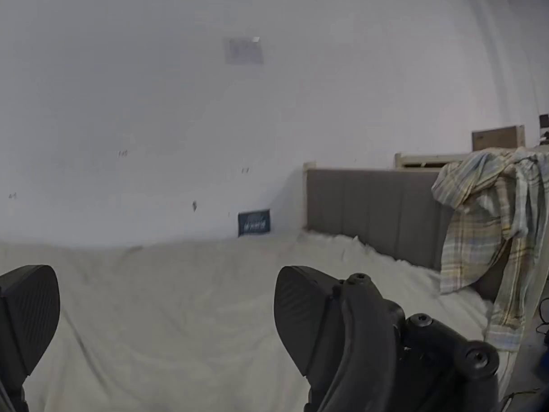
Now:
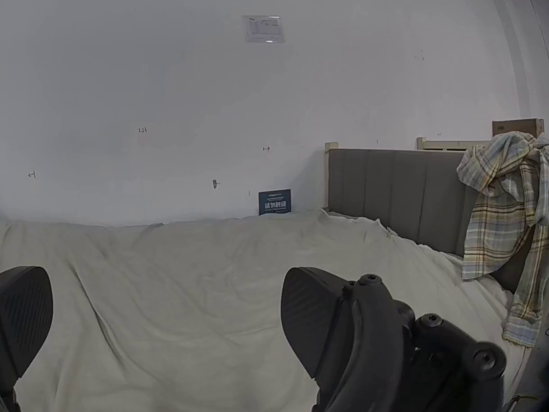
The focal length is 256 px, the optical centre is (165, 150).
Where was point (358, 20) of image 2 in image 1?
[337, 41]
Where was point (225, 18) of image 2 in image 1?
[205, 42]
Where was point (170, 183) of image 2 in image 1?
[150, 205]
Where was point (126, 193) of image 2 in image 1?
[106, 215]
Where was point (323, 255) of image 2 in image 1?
hidden
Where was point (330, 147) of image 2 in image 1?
[308, 166]
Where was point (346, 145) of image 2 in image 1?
[324, 164]
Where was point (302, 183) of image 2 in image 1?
[281, 203]
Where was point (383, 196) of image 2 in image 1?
[361, 215]
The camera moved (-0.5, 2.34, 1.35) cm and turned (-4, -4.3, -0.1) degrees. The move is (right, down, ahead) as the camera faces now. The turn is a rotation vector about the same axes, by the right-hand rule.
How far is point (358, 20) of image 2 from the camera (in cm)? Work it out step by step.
Match in image 1: (337, 41)
Lens distortion: too large to triangulate
Depth ≈ 115.5 cm
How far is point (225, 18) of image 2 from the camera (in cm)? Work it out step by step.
Match in image 1: (205, 42)
Lens distortion: too large to triangulate
Depth ≈ 121.7 cm
